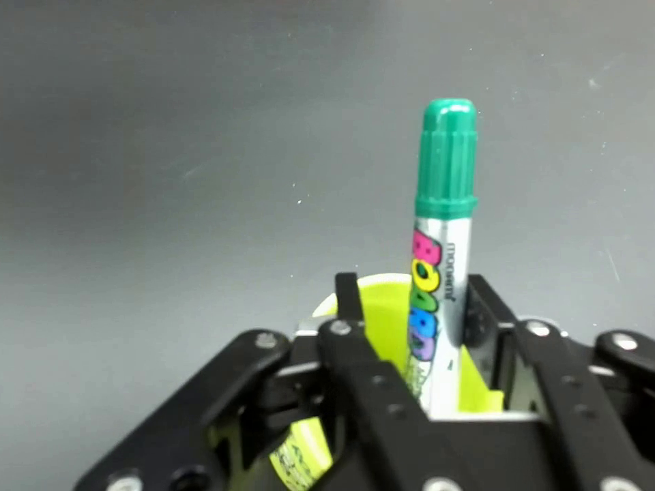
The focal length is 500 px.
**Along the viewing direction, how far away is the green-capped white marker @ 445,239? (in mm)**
~150 mm

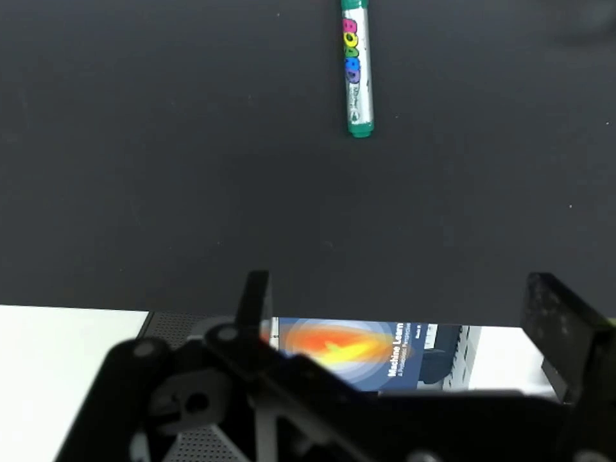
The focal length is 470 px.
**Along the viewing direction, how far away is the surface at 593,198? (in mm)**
~389 mm

